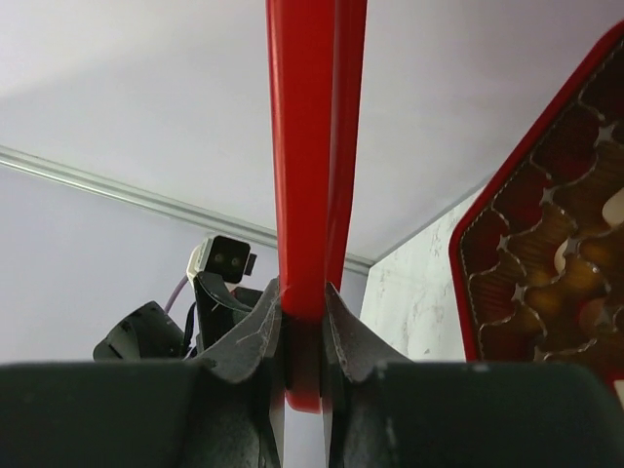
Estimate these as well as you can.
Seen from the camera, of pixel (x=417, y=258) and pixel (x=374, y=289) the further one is pixel (x=374, y=289).
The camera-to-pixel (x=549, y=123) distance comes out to 23.7 centimeters.
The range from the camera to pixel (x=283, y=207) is 8.9 centimeters.
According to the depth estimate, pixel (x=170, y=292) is 72.6 centimeters from the camera.
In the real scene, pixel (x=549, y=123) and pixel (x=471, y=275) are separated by 11.5 centimeters, point to point.
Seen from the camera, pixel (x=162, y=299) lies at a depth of 71.8 centimeters.
